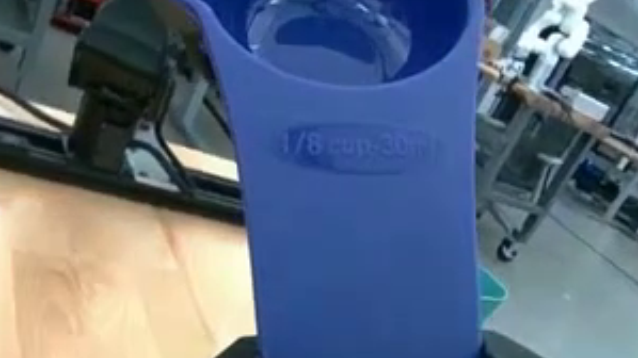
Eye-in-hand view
- Distance of the spot at pixel (562, 101) from the lens?
- About 3.704 m from the camera.
- What distance is the spot at pixel (346, 350) from the camera at?
- Approximately 0.094 m.
- Give me the depth of the spot at pixel (282, 301).
- Close to 0.094 m.
- Which has the larger depth value, the spot at pixel (137, 39) or the spot at pixel (568, 20)?
- The spot at pixel (568, 20) is more distant.
- Is it the spot at pixel (306, 163) or the spot at pixel (133, 261) that's closer to the camera?
- That would be the spot at pixel (306, 163).
